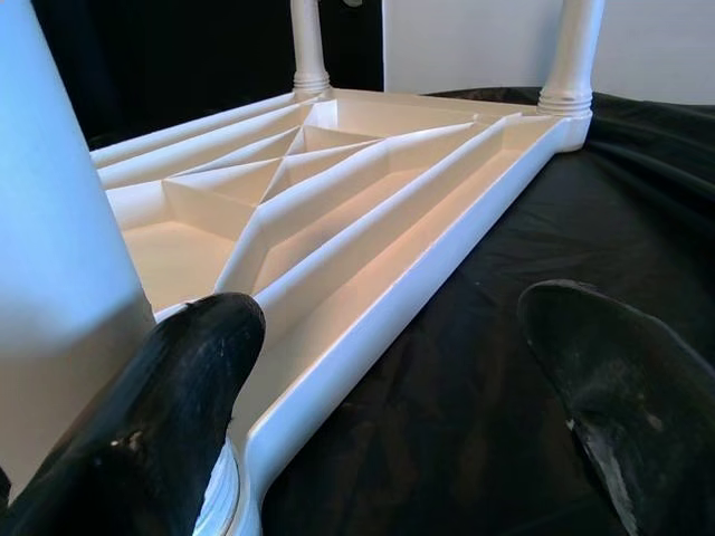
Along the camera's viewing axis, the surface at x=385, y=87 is six hundred eighty-six millimetres out.
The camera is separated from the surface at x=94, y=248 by eighty millimetres.
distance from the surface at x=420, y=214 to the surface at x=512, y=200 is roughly seventy-two millimetres
